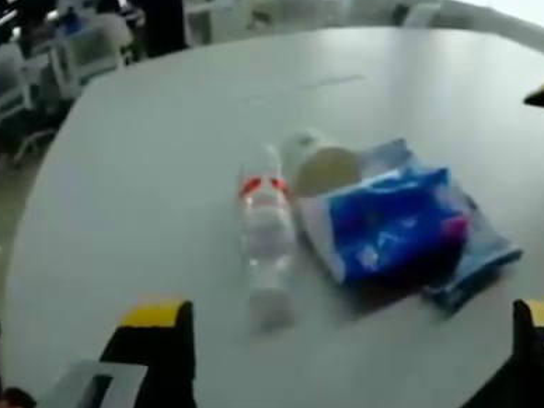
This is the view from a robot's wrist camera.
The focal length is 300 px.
### how far away is pixel (244, 83) from pixel (352, 257)
1) 531 millimetres
2) 1076 millimetres
1

### Length of the straight line joining pixel (471, 7) and pixel (411, 320)?
1) 977 millimetres
2) 1682 millimetres
3) 2896 millimetres
4) 4985 millimetres
3

### What's the depth of pixel (244, 83) in this frame?
1) 969 millimetres
2) 629 millimetres
3) 1491 millimetres
2

